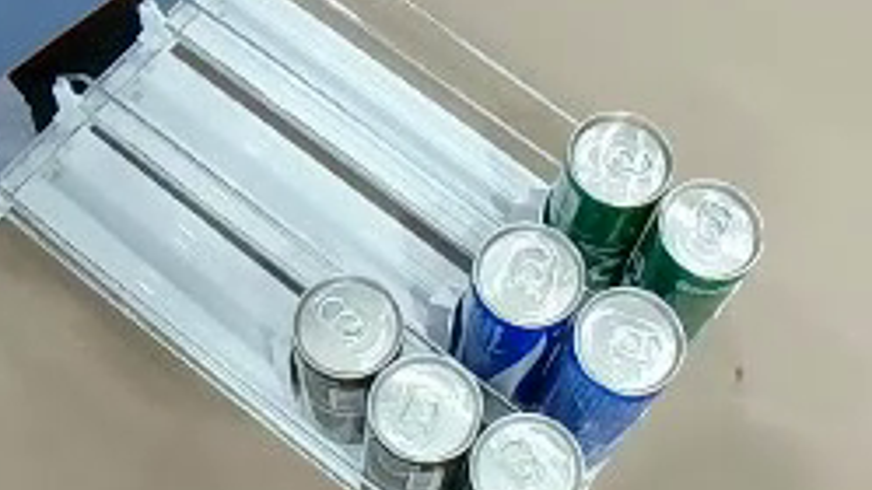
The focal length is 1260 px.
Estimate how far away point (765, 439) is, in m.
0.698
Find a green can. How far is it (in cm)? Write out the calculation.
Pixel: (705, 239)
Edges: (657, 218), (740, 282)
Size in the image = sqrt((740 - 657)^2 + (282 - 218)^2) = 105 px
Physical size ≈ 4.9 cm
Depth = focal length * physical size / size in the image = 1260 * 4.9 / 105 = 58.8 cm
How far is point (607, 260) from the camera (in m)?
0.640
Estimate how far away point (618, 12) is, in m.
0.781
